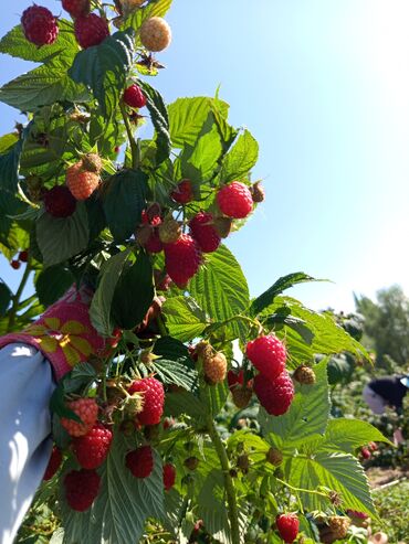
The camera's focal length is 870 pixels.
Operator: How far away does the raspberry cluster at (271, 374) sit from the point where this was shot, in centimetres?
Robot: 44.9
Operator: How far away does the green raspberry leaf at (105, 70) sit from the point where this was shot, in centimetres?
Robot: 40.7
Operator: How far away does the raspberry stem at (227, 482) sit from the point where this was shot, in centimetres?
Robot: 52.2
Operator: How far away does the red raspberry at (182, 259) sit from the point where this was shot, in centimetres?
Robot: 44.6
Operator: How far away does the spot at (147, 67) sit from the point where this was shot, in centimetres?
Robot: 47.0
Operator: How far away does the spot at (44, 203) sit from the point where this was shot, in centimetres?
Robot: 45.7
